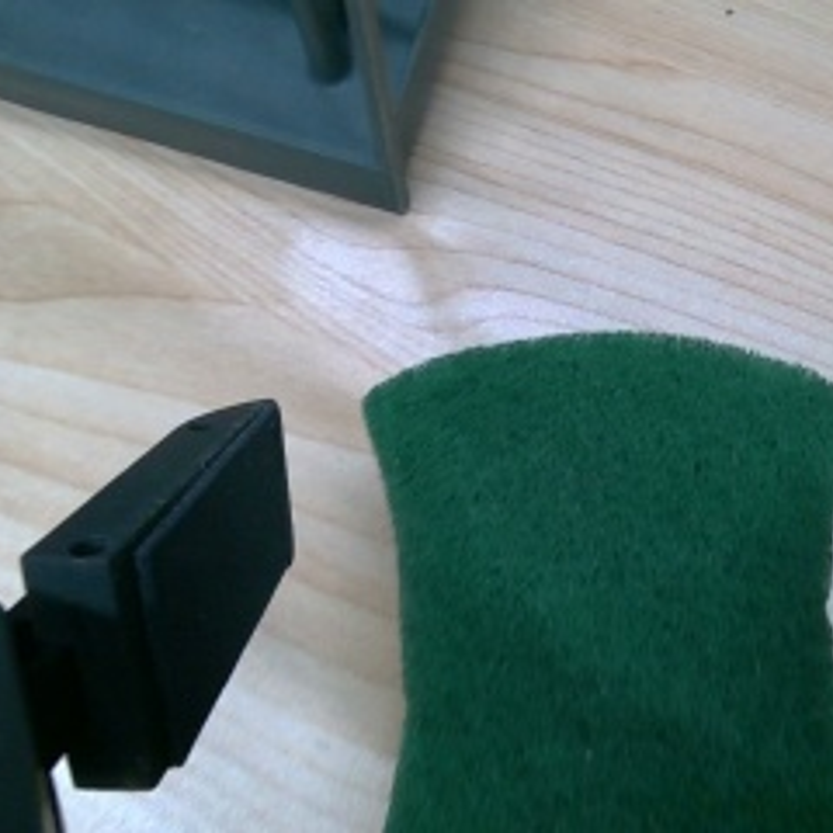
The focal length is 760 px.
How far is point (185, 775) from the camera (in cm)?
12.4
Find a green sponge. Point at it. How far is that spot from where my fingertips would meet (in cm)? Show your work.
Where the fingertips would meet: at (586, 460), depth ≈ 11.2 cm
Green sponge: at (612, 463), depth ≈ 11.1 cm
Ahead = object depth − fingertip depth = 11.1 − 11.2 = -0.1 cm
Right of the fingertips ≈ 0.4 cm
Down from the fingertips ≈ 0.0 cm
Distance = √(ahead² + right² + down²) = √((-0.1)² + 0.4² + 0.0²) = 0.4 cm
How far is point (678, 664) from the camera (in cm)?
10.0
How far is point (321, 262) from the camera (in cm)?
15.7
